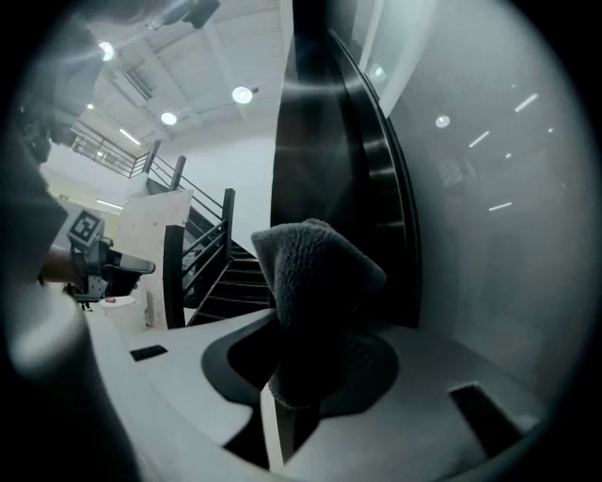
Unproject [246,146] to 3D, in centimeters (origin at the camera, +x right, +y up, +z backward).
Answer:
(-144.2, 240.3, -328.0)

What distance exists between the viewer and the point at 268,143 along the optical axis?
3.273m

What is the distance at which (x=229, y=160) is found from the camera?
10.462 ft

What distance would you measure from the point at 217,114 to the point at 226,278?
4.683 m

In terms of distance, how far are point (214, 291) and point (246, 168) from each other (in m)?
2.811

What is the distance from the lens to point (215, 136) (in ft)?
10.896

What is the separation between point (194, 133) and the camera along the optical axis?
333.1 centimetres

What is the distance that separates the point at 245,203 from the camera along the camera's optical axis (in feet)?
10.028

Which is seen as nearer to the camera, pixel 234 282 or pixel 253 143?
pixel 234 282

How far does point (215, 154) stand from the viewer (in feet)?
10.514

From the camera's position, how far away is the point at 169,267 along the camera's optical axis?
3.600 ft

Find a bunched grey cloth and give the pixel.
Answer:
(316, 282)

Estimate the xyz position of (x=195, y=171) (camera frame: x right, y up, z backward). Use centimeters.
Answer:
(-281.7, 172.4, -307.2)

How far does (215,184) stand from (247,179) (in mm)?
829

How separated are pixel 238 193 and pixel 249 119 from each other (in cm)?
257.9

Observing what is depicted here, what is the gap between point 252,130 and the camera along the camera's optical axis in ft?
11.069

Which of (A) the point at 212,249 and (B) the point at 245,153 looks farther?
(B) the point at 245,153
